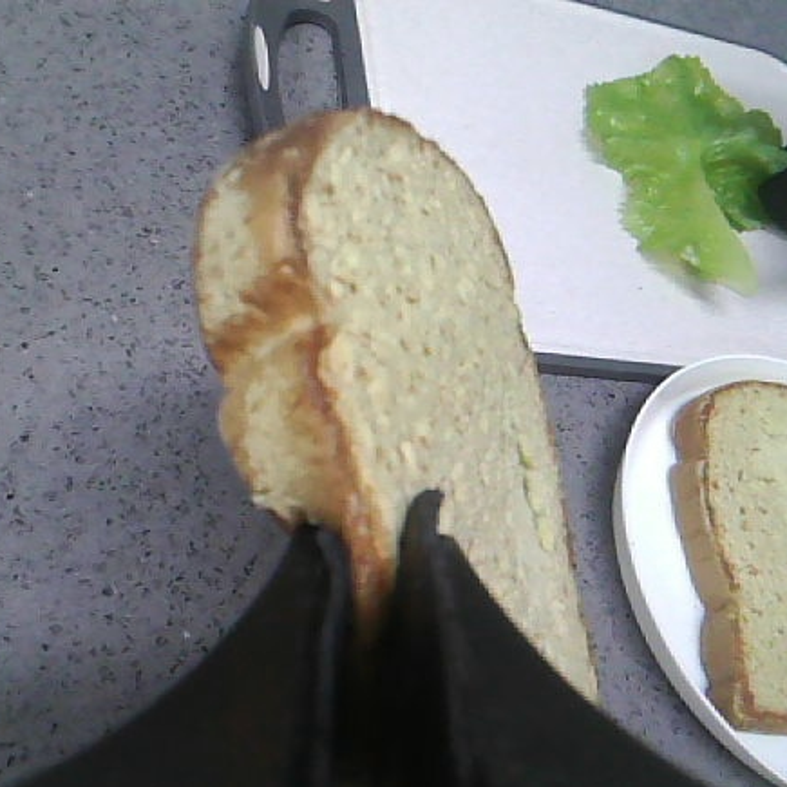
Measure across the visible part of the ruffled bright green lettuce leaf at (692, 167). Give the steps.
True size ≈ 8.8 cm
Opposite edges: (588, 135), (757, 187)
Size in pixels = √((757 − 588)² + (187 − 135)²) = 177 px
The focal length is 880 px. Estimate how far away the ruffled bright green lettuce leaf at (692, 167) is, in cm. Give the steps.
Depth = focal length × true size ÷ size in pixels = 880 × 8.8 ÷ 177 = 43.8 cm
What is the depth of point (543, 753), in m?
0.07
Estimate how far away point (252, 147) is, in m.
0.13
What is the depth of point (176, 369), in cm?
30.7
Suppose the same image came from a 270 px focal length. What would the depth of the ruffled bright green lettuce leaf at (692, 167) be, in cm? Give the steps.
Depth = focal length × true size ÷ size in pixels = 270 × 8.8 ÷ 177 = 13.4 cm
